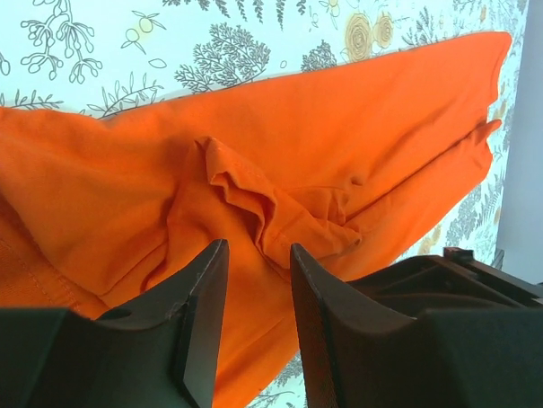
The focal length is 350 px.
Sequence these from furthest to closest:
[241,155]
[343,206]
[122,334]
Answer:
[343,206] → [241,155] → [122,334]

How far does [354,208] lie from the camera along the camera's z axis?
0.320 meters

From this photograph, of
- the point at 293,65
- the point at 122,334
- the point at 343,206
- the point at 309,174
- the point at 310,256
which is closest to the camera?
the point at 122,334

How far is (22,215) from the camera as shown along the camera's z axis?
131 millimetres

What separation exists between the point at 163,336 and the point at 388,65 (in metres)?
0.322

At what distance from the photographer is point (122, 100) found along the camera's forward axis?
16.5 cm

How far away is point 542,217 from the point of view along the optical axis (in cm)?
73.5

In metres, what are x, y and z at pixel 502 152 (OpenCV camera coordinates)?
(0.426, -0.095, 0.659)

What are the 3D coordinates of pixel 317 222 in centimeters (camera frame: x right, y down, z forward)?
(3.3, 1.3, 25.6)

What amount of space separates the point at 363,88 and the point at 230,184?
17.7 centimetres

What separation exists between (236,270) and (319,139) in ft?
0.384

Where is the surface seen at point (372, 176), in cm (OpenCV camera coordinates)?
(9.5, -2.6, 33.3)

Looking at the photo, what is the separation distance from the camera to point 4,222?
0.443 feet

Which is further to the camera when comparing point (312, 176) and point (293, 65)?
point (312, 176)

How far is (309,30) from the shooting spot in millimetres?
244

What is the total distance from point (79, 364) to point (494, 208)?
32.34 inches

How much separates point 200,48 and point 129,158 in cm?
7.3

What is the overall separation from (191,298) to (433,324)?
6.3 cm

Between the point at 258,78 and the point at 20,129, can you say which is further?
the point at 258,78

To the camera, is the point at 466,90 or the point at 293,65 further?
the point at 466,90

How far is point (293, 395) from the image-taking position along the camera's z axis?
0.325m

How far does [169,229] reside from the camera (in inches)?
7.07

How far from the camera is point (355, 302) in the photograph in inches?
3.31
